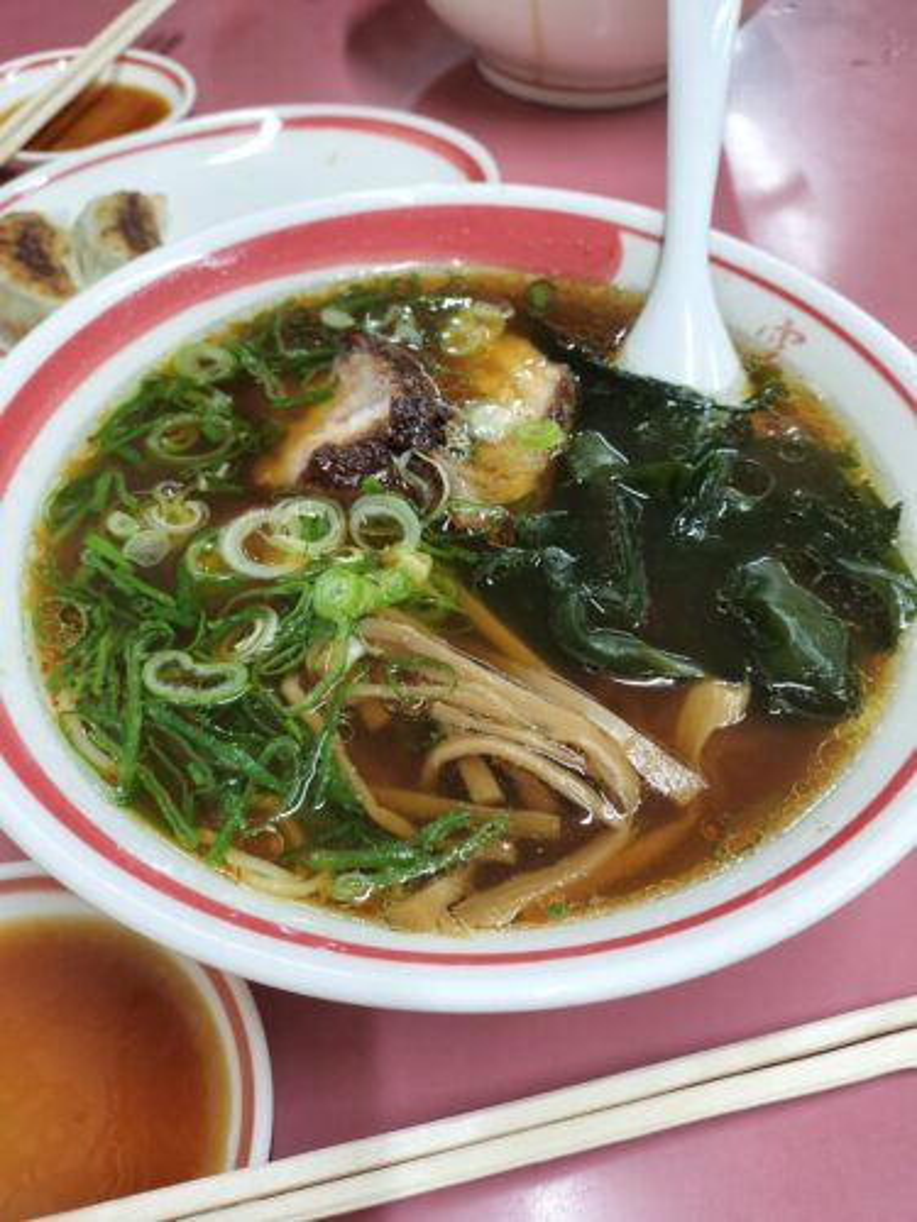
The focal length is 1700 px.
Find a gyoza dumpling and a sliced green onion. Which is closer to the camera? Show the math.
Gyoza dumpling: pixel (116, 230), depth: about 50.3 cm
Sliced green onion: pixel (194, 678), depth: about 37.8 cm
Compare the depths: 37.8 < 50.3
Closer: sliced green onion
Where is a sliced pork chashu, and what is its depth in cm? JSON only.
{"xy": [360, 421], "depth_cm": 43.4}
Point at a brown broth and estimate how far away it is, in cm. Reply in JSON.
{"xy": [734, 756], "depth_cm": 36.9}
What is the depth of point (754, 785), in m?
0.362
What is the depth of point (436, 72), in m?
0.632
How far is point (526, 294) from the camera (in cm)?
47.2
